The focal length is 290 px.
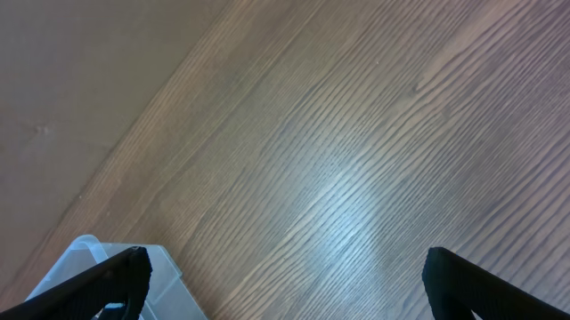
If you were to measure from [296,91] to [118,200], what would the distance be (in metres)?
0.395

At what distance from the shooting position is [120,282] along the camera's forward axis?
8.2 centimetres

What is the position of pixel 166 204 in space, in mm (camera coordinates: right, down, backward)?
(-205, 81, -507)

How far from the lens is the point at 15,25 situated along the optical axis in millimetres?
373

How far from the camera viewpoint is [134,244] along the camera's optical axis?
511 millimetres

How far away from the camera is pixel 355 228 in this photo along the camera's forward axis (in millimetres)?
385

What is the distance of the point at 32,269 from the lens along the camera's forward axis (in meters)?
0.601

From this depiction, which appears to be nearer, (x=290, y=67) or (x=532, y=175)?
(x=532, y=175)

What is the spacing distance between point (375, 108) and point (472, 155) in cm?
13.3

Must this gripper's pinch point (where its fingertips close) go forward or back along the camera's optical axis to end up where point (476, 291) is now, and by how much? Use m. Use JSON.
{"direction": "back", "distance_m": 0.025}

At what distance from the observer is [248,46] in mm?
507

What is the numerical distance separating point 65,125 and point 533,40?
0.701 meters

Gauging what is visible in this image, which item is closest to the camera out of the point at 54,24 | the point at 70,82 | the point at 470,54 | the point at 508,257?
the point at 508,257

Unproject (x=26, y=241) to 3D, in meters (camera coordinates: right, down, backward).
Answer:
(-0.517, 0.167, -0.578)

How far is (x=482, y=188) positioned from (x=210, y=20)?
1.720 feet

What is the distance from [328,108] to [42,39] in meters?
0.416

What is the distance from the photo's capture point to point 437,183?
1.178 ft

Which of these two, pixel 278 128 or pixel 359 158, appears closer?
pixel 359 158

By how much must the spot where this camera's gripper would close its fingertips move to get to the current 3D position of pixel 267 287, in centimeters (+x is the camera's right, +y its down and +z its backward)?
(-2.1, 15.0, -31.9)

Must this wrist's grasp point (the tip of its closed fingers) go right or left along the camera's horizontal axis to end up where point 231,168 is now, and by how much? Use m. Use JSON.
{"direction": "left", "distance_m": 0.084}

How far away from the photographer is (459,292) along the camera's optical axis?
77mm

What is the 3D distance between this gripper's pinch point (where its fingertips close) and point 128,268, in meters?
0.047

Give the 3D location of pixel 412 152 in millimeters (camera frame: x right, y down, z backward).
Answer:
(171, -8, -377)

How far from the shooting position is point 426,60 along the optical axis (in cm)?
39.3

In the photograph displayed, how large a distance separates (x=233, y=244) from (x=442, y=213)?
294mm

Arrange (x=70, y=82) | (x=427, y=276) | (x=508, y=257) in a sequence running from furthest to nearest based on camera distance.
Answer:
(x=70, y=82) → (x=508, y=257) → (x=427, y=276)

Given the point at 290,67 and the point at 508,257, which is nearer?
the point at 508,257
